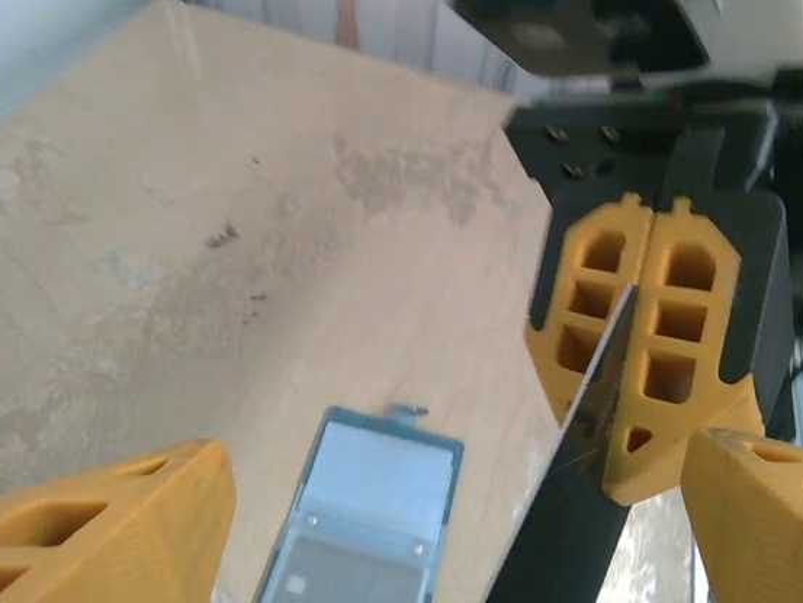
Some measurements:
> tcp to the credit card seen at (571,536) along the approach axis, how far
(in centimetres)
Approximately 1.1 cm.
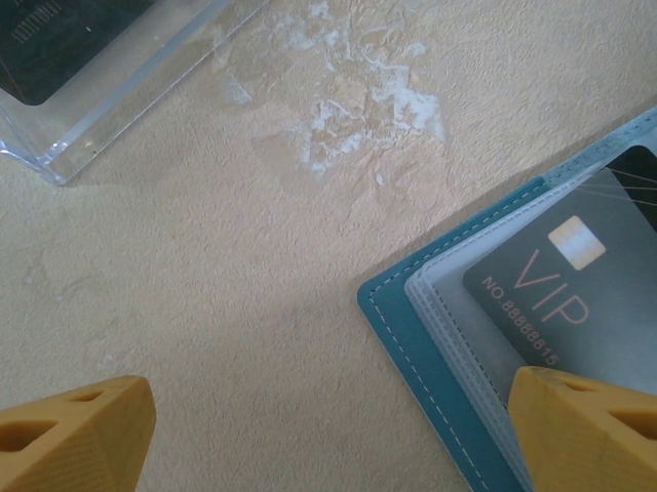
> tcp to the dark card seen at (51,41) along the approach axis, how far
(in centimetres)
Approximately 5.1 cm.
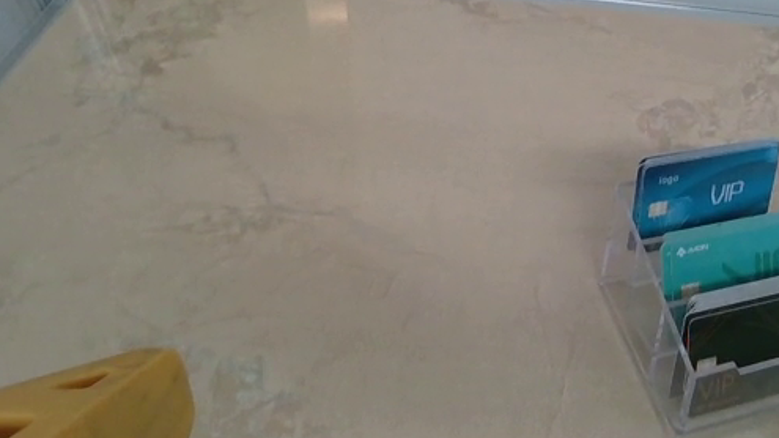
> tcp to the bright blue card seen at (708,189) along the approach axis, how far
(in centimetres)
Approximately 22.1 cm.
